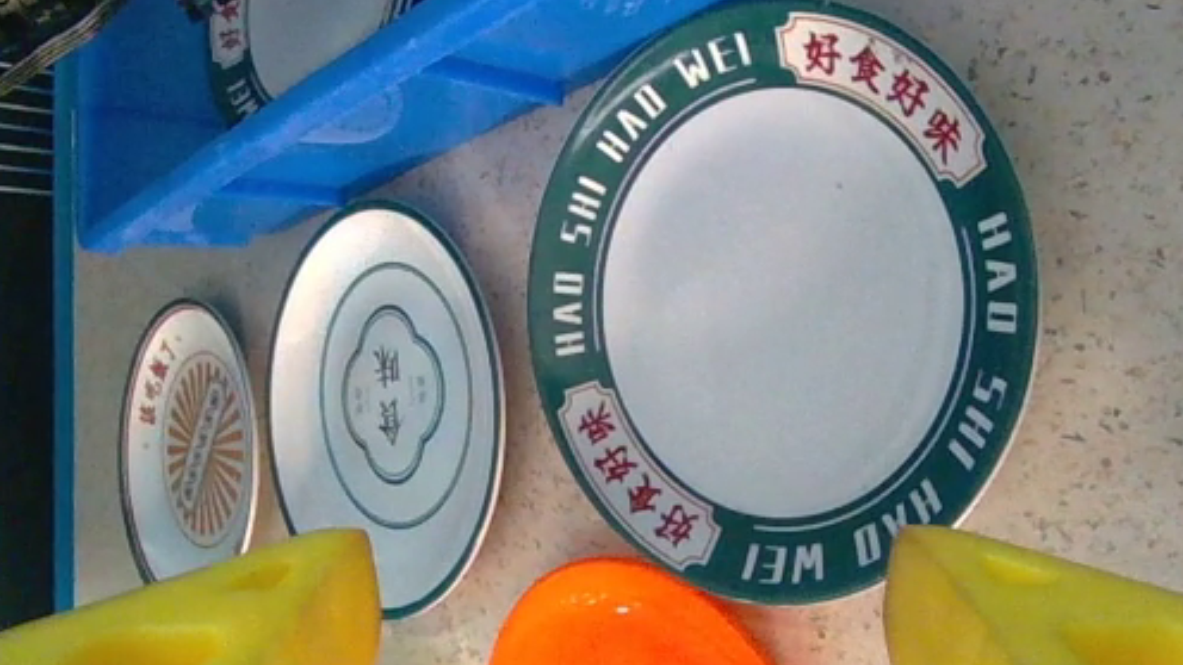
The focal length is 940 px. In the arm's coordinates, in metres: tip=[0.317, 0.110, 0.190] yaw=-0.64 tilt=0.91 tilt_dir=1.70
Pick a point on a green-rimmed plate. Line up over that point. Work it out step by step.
Green-rimmed plate: at (785, 299)
Where the gripper would land: (1125, 448)
Offset right in the picture ≈ -0.090 m
Offset up in the picture ≈ 0.041 m
Picture right, in the arm's axes = (cos(yaw), sin(yaw)) = (cos(-0.64), sin(-0.64)) = (0.802, -0.597)
Picture up, in the arm's axes = (-sin(yaw), cos(yaw)) = (0.597, 0.802)
Move = offset right × picture right + offset up × picture up = -0.090 × (0.802, -0.597) + 0.041 × (0.597, 0.802) = (-0.048, 0.087) m
New position = tip + move = (0.317, 0.110) + (-0.048, 0.087) = (0.269, 0.197) m
Length of the move = √((-0.048)² + 0.087²) = 0.099 m
Lined up before moving (within 0.02 m)? 0.099 ≥ 0.02, so no
